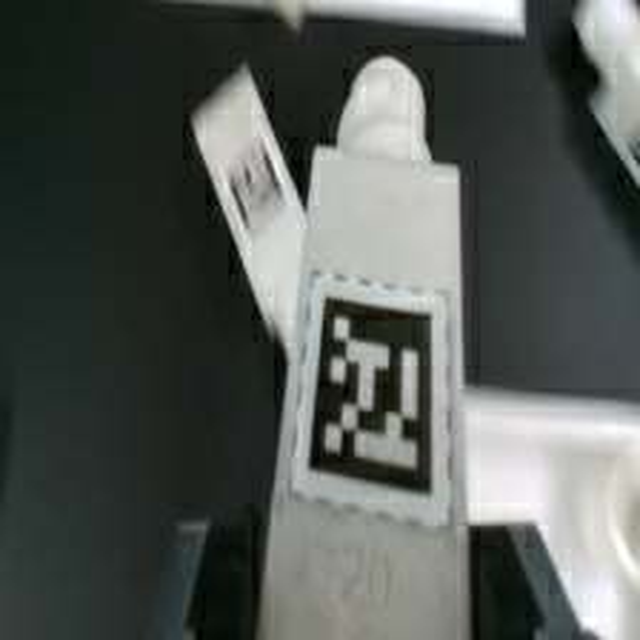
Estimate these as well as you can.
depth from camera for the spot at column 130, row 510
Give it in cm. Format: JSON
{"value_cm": 21.6}
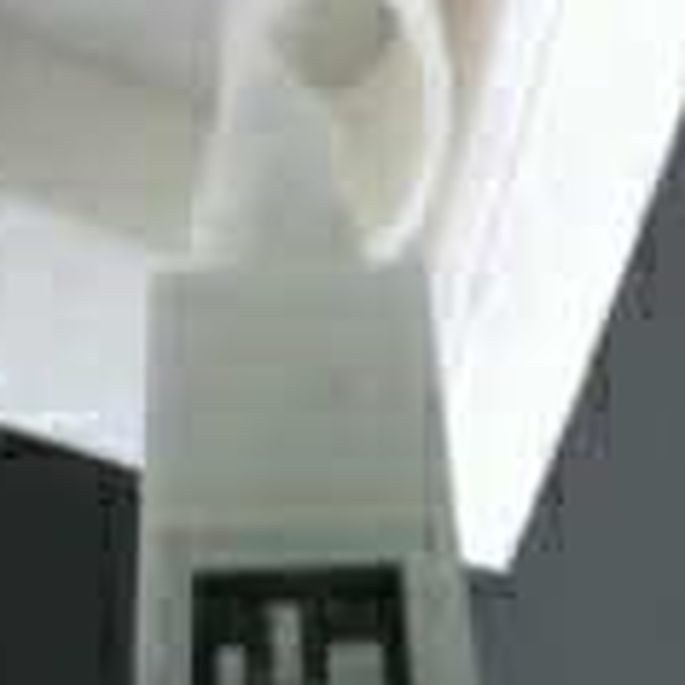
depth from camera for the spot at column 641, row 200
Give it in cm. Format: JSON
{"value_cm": 14.1}
